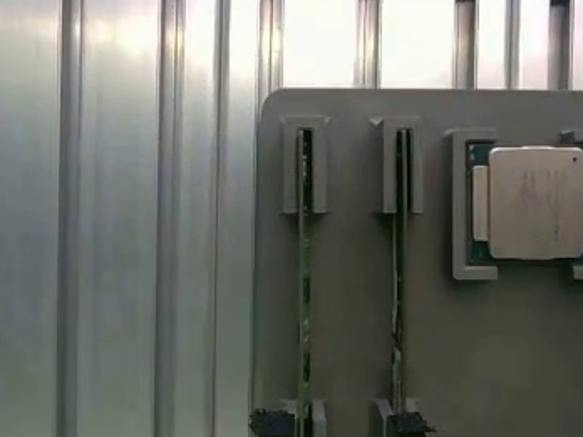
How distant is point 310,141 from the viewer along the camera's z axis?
0.24 m

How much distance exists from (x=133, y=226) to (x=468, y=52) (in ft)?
0.51

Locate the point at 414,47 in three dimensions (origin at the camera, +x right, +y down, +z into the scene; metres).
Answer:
(0.051, -0.070, 0.269)

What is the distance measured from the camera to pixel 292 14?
0.27 metres

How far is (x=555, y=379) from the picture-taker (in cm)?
26.3

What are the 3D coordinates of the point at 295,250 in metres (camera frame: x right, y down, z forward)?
(0.002, 0.013, 0.263)

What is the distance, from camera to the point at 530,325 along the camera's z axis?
0.859 feet

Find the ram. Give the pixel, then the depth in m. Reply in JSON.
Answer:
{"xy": [304, 302], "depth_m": 0.251}

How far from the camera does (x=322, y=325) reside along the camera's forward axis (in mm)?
261

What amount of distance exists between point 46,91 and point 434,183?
6.30 inches

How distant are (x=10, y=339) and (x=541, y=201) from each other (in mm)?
217

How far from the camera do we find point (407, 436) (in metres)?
0.14

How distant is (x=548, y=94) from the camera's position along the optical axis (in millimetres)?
263

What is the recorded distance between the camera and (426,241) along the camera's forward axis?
0.856ft

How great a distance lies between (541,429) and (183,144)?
186 millimetres
